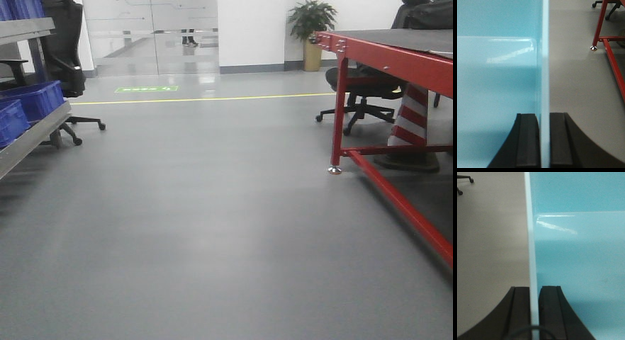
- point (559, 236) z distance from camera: 28.1 cm.
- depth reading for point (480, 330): 7.1 cm.
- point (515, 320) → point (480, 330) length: 1.6 cm.
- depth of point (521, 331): 7.5 cm.
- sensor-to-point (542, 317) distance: 8.3 cm.
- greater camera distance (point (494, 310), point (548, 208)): Point (548, 208).
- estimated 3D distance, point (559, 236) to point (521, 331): 21.9 cm.
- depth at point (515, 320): 8.1 cm.
